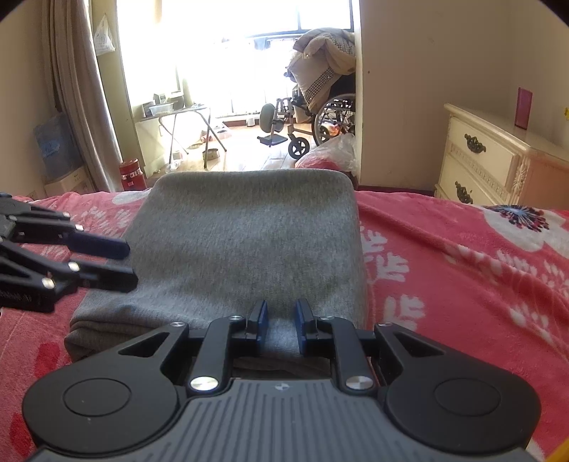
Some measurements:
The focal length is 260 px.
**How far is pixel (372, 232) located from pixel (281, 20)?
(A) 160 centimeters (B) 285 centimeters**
(B)

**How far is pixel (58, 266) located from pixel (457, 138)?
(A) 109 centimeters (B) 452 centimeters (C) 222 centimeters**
(A)

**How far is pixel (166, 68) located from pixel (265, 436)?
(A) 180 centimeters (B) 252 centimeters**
(B)

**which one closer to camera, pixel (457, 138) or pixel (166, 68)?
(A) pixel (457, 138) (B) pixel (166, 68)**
(A)

